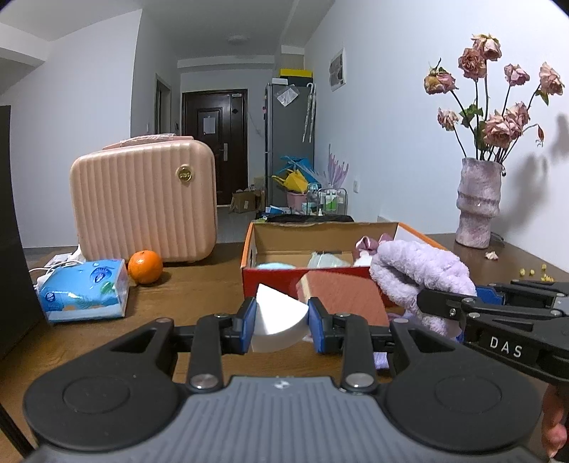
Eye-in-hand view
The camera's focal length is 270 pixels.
Between the pink suitcase at column 142, row 201 and the spot at pixel column 410, row 264, which is further from where the shot was taken? The pink suitcase at column 142, row 201
farther from camera: the white wedge sponge at column 279, row 320 or the spot at pixel column 244, row 35? The spot at pixel column 244, row 35
How much distance lies between the pink suitcase at column 142, row 201 and the spot at pixel column 57, row 218, point to point (cm)? 293.3 centimeters
What depth would a depth sensor at the camera report for the terracotta scouring sponge at column 341, row 295 (cm)? 27.7 centimeters
Which is the closer of the two, the tissue pack at column 83, row 290 or the spot at pixel column 78, row 219? The tissue pack at column 83, row 290
Compute the depth of the spot at pixel column 288, row 194 in camera coordinates. Answer in cm. 287.2 centimeters
From where this photo was taken, how far away is the spot at pixel column 289, row 95 (cm)? 272.7 centimeters
Pick the nearer of the spot at pixel column 259, row 234 and the spot at pixel column 57, row 218. The spot at pixel column 259, row 234
